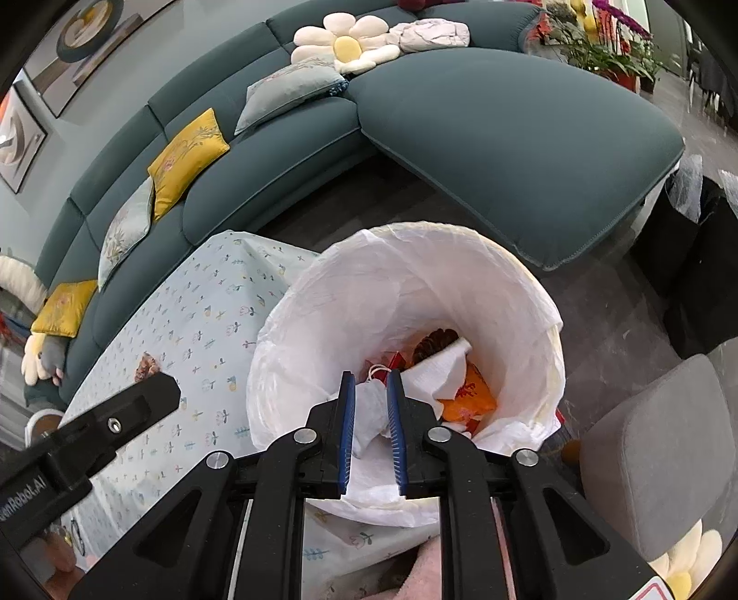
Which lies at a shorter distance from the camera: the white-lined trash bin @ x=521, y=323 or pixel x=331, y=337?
white-lined trash bin @ x=521, y=323
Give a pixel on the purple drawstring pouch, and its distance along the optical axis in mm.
not in this picture
